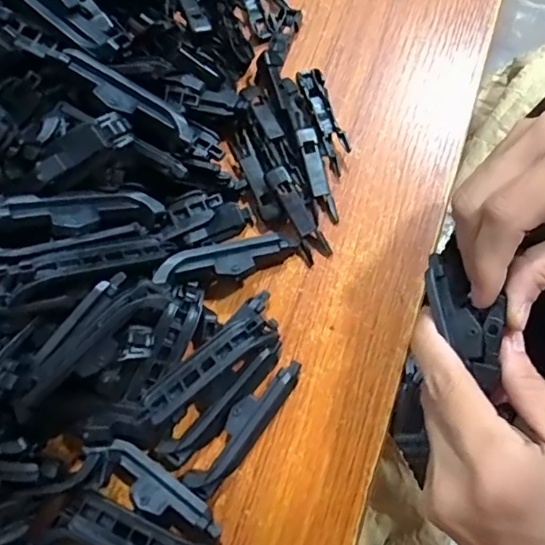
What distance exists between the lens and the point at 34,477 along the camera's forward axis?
10.46 inches

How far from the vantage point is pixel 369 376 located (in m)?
0.271

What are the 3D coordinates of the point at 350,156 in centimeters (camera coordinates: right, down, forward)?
(4.5, -6.7, 29.7)

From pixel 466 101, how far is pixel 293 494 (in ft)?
0.757

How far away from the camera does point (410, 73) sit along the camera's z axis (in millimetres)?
301

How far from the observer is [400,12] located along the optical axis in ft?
1.009

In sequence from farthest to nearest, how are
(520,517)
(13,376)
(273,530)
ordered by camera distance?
(273,530), (13,376), (520,517)

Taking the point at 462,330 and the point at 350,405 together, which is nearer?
the point at 462,330

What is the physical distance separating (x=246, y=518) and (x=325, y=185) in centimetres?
16.9

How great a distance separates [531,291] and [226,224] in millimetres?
160

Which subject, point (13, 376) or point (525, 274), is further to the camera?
point (13, 376)

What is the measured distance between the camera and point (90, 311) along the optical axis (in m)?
0.259

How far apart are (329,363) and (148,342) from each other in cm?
8.9

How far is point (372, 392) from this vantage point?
0.271m

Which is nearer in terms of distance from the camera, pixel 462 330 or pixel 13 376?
pixel 462 330

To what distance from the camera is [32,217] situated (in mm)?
249

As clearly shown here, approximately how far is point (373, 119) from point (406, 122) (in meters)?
0.020

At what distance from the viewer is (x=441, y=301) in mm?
216

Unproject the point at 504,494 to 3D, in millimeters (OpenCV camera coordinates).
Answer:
(73, 69, 166)

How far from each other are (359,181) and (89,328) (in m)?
0.154

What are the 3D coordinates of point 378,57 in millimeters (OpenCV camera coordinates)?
(65, -131, 306)

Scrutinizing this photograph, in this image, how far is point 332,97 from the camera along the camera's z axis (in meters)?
0.307

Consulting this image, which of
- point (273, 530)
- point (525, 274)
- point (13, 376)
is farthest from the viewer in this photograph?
point (273, 530)
